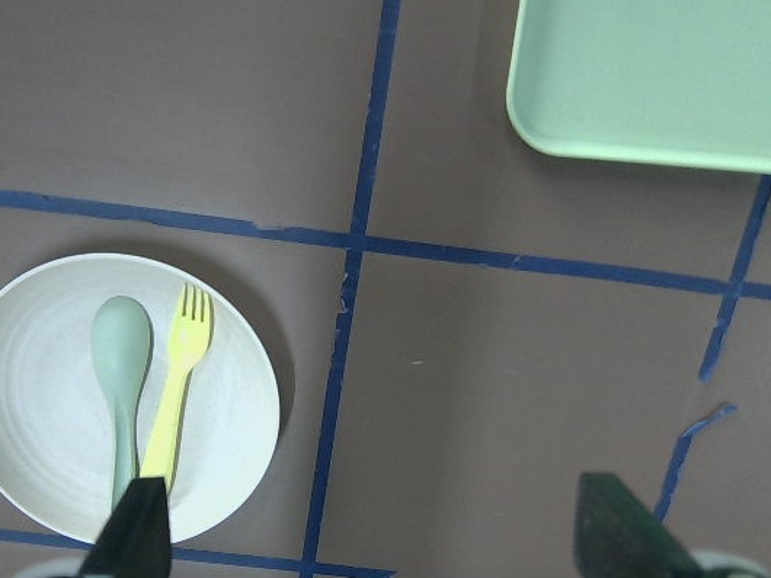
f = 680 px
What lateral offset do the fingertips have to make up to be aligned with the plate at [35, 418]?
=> Around 20.6 cm left.
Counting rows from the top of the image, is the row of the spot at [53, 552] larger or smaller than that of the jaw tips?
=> The row number is larger for the spot at [53, 552].
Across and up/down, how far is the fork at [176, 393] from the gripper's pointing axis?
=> Move the gripper 11.0 cm left and 6.0 cm down.
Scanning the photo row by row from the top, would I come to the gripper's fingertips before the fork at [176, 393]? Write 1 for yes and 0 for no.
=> 0.
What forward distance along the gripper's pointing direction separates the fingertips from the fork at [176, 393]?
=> 26.7 cm ahead.
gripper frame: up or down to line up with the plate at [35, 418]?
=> It's down.
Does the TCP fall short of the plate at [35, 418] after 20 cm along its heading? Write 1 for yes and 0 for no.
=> 1
